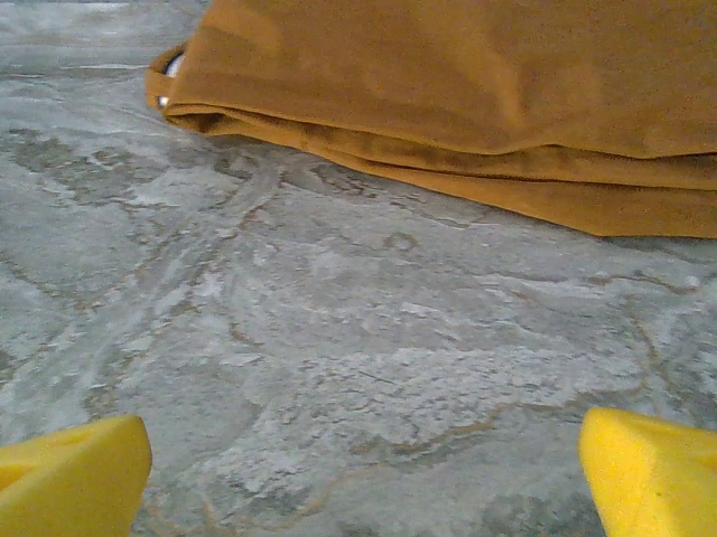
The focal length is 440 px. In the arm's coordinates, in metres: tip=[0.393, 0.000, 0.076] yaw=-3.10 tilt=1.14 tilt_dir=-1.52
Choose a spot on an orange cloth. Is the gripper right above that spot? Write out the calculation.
Orange cloth: at (566, 112)
Going straight down, the gripper lands at: (370, 498)
Offset right in the picture ≈ 0.099 m
Offset up in the picture ≈ 0.155 m
Picture right, in the arm's axes = (cos(yaw), sin(yaw)) = (cos(-3.10), sin(-3.10)) = (-0.999, -0.042)
Picture up, in the arm's axes = (-sin(yaw), cos(yaw)) = (0.042, -0.999)
Move = offset right × picture right + offset up × picture up = 0.099 × (-0.999, -0.042) + 0.155 × (0.042, -0.999) = (-0.092, -0.159) m
New position = tip + move = (0.393, 0.000) + (-0.092, -0.159) = (0.301, -0.159) m
Distance to move = √((-0.092)² + (-0.159)²) = 0.184 m
Lined up (within 0.02 m)? 0.184 ≥ 0.02, so no
